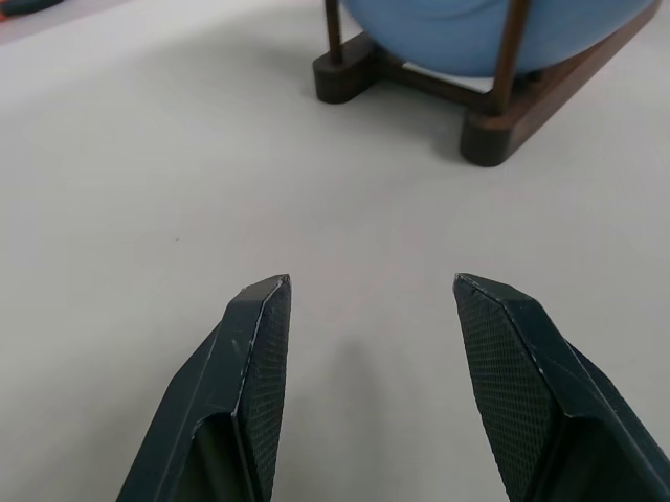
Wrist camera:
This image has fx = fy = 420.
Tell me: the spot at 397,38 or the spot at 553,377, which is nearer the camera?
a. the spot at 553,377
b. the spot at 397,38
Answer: a
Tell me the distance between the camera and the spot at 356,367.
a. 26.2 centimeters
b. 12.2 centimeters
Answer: b
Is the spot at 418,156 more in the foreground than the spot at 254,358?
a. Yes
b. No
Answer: b
